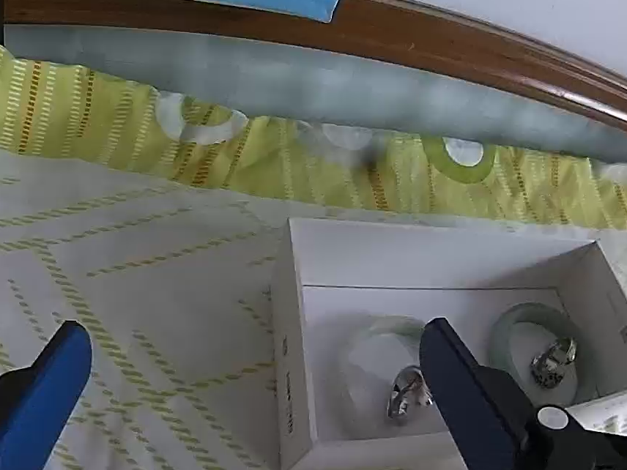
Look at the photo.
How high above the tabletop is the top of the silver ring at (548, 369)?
Around 1.9 cm.
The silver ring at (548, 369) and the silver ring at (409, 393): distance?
Around 8.1 cm.
